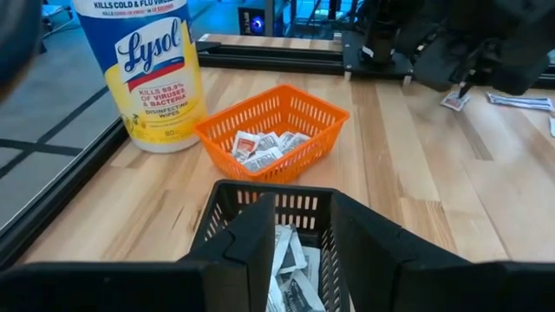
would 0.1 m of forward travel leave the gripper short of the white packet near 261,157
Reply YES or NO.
YES
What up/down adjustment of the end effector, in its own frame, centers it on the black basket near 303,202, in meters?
down 0.071 m
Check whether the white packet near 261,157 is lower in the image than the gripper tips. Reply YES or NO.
NO
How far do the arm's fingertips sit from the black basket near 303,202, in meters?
0.151 m
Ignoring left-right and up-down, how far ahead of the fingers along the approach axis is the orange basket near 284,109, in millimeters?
312 mm
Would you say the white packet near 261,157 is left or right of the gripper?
left
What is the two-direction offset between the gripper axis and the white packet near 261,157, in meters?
left 0.033 m, then down 0.060 m
